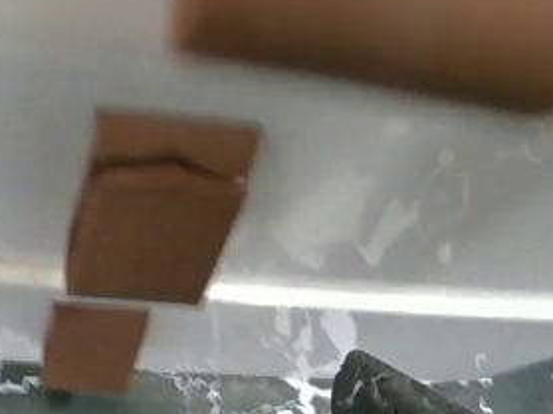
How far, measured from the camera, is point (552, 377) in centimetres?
26.8

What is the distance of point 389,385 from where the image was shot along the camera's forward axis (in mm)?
127

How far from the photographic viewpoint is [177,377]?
0.231 m

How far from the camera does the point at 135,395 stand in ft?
0.743

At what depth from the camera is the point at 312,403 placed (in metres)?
0.242
